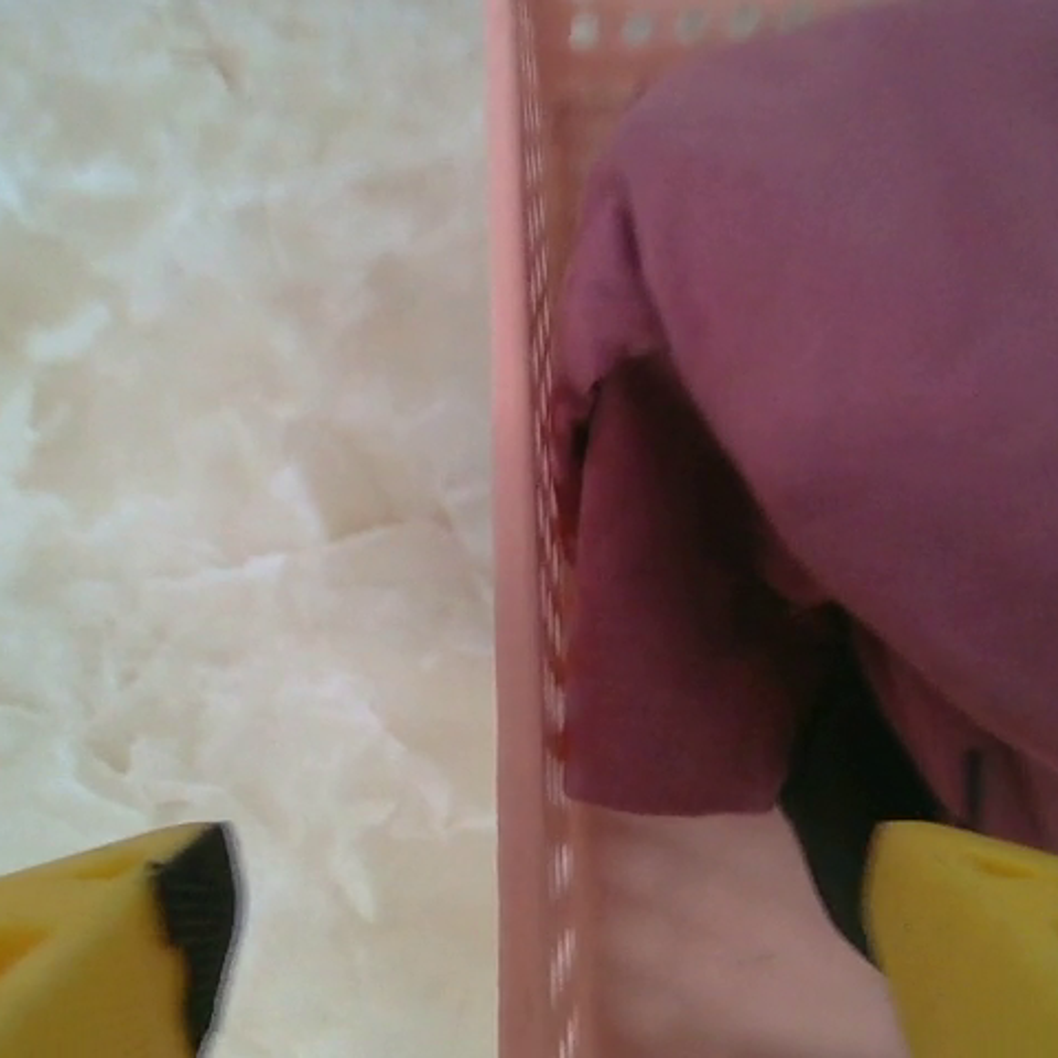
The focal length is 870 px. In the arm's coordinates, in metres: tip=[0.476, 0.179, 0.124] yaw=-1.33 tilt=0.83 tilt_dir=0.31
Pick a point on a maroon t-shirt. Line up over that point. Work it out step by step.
Maroon t-shirt: pixel (946, 331)
Spot straight below the gripper: (587, 874)
Offset right in the image ≈ 0.056 m
Offset up in the image ≈ 0.071 m
Image right, in the arm's axes = (cos(yaw), sin(yaw)) = (cos(-1.33), sin(-1.33)) = (0.238, -0.971)
Image up, in the arm's axes = (-sin(yaw), cos(yaw)) = (0.971, 0.238)
Move = offset right · image right + offset up · image up = 0.056 · (0.238, -0.971) + 0.071 · (0.971, 0.238) = (0.082, -0.037) m
Goal = tip + move = (0.476, 0.179) + (0.082, -0.037) = (0.558, 0.142) m
Distance to move = √(0.082² + (-0.037)²) = 0.090 m
Lined up already (within 0.02 m)? 0.090 ≥ 0.02, so no
